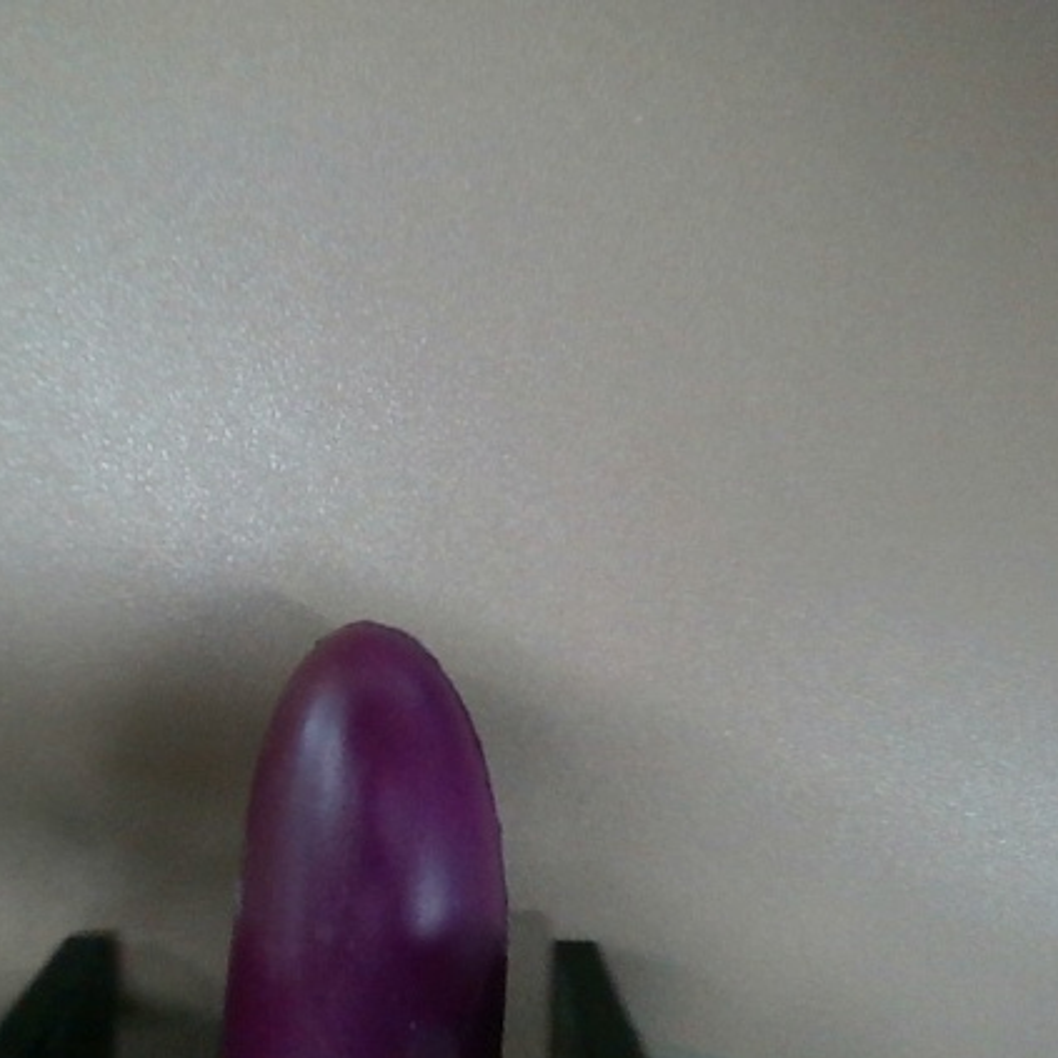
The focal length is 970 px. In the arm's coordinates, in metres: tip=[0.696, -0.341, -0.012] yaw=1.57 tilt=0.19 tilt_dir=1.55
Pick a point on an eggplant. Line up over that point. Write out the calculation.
Eggplant: pixel (361, 1051)
Going straight down, the gripper lands at: (332, 977)
Offset right in the image: about -0.001 m
Offset up in the image: about 0.008 m (as if seen from straight overhead; perspective puts the point's pixel below the landing spot)
Image right, in the arm's axes = (cos(yaw), sin(yaw)) = (cos(1.57), sin(1.57)) = (0.001, 1.000)
Image up, in the arm's axes = (-sin(yaw), cos(yaw)) = (-1.000, 0.001)
Move = offset right * image right + offset up * image up = -0.001 * (0.001, 1.000) + 0.008 * (-1.000, 0.001) = (-0.008, -0.001) m
Target = tip + move = (0.696, -0.341) + (-0.008, -0.001) = (0.688, -0.342) m
Length of the move = sqrt((-0.008)^2 + (-0.001)^2) = 0.008 m
Lined up already (within 0.02 m)? 0.008 < 0.02, so yes
